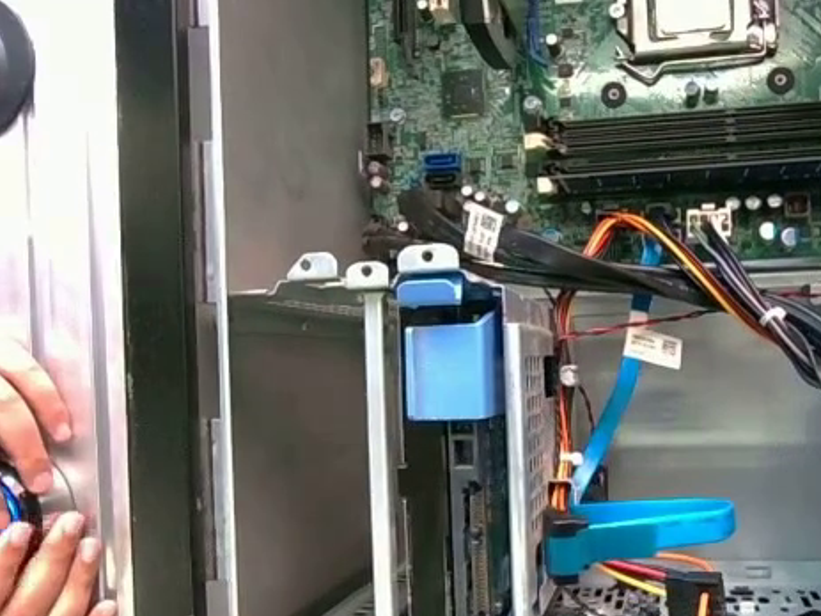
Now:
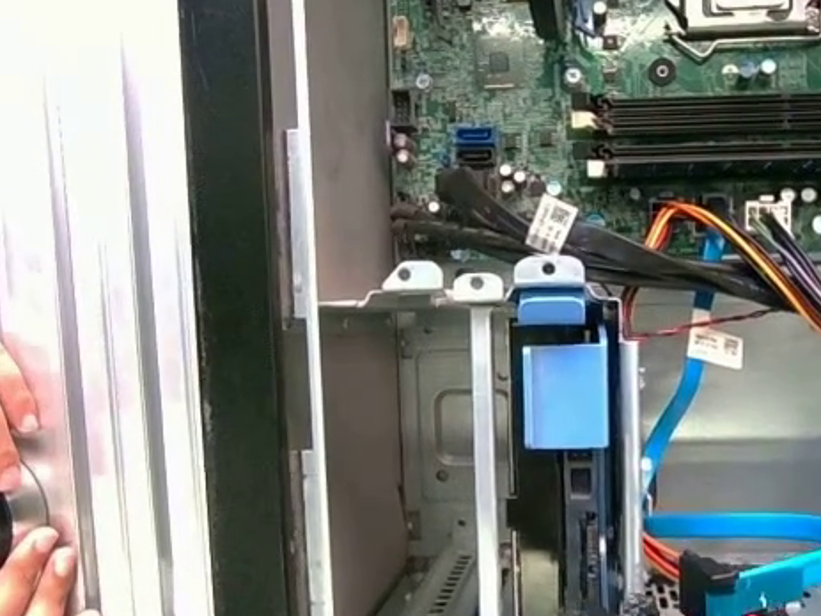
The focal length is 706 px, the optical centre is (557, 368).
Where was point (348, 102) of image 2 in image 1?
[315, 132]
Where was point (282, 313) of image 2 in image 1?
[196, 299]
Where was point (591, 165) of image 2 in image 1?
[540, 182]
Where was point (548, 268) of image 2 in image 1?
[427, 256]
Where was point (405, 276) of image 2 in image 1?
[306, 266]
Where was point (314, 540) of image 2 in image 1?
[220, 499]
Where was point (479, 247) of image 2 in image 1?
hidden
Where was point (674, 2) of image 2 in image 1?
[623, 30]
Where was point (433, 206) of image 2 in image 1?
[402, 226]
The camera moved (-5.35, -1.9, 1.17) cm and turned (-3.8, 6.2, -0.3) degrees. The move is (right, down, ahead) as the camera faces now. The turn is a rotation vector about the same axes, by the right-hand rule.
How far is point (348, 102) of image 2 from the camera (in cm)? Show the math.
Match in image 1: (315, 132)
Lens distortion: small
With the camera's turn undone = (315, 132) rotated by (3.8, -6.2, 0.3) degrees = (220, 65)
Parallax in x = 220 - 348 = -128 px
Pixels from centre = 220 - 557 = -337 px
Depth = (focal length * move right - pixels from centre * move ahead) / parallax = (706 * (-5.35) - (-337) * 1.17) / (-128) = (-3777.1 - (-394.29)) / (-128) = -3382.81 / (-128) = 26.4 cm
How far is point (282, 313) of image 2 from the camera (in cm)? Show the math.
Match in image 1: (196, 299)
Lens distortion: small
With the camera's turn undone = (196, 299) rotated by (3.8, -6.2, 0.3) degrees = (90, 243)
Parallax in x = 90 - 282 = -192 px
Pixels from centre = 90 - 557 = -467 px
Depth = (focal length * move right - pixels from centre * move ahead) / parallax = (706 * (-5.35) - (-467) * 1.17) / (-192) = (-3777.1 - (-546.39)) / (-192) = -3230.71 / (-192) = 16.8 cm
